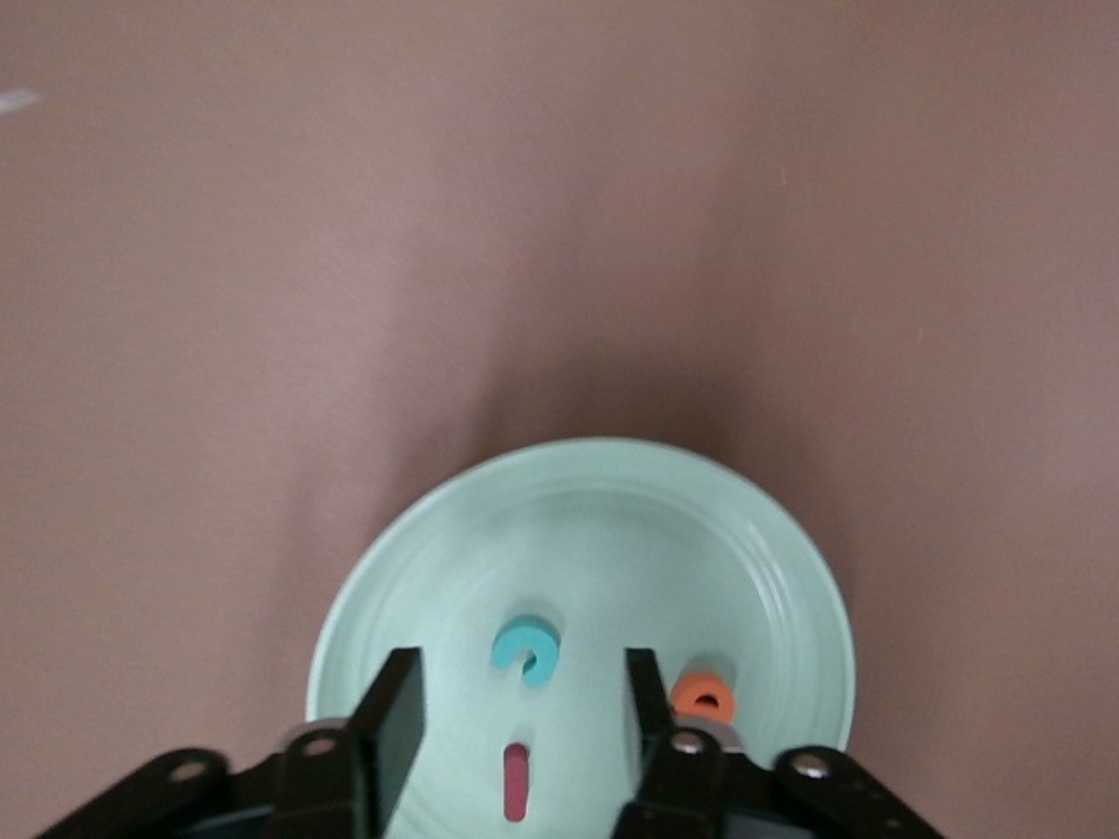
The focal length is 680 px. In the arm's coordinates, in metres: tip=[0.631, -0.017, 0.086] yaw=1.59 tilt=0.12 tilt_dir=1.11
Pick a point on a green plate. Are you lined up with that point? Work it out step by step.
Green plate: pixel (770, 540)
Where the gripper would land: (510, 563)
Gap right in the image: about 0.095 m
Gap up in the image: about 0.006 m
Image right, in the arm's axes = (cos(yaw), sin(yaw)) = (cos(1.59), sin(1.59)) = (-0.019, 1.000)
Image up, in the arm's axes = (-sin(yaw), cos(yaw)) = (-1.000, -0.019)
Move = gap right * image right + gap up * image up = 0.095 * (-0.019, 1.000) + 0.006 * (-1.000, -0.019) = (-0.008, 0.095) m
Goal = tip + move = (0.631, -0.017) + (-0.008, 0.095) = (0.623, 0.078) m
Length of the move = sqrt((-0.008)^2 + 0.095^2) = 0.095 m
Lined up (within 0.02 m)? 0.095 >= 0.02, so no
